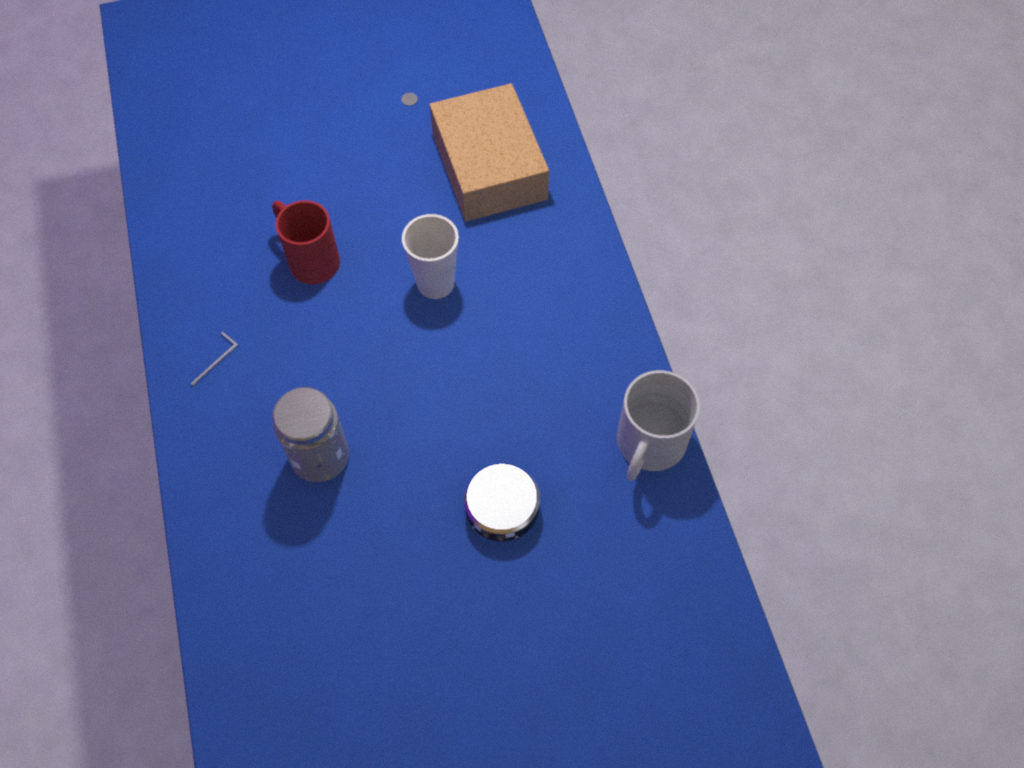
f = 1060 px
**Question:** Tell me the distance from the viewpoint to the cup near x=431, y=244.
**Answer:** 1.32 m

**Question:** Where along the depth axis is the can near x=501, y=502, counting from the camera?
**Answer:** 1.18 m

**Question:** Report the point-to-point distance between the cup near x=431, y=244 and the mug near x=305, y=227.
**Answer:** 0.17 m

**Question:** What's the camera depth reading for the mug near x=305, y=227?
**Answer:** 1.35 m

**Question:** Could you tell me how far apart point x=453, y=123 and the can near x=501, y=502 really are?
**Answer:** 0.52 m

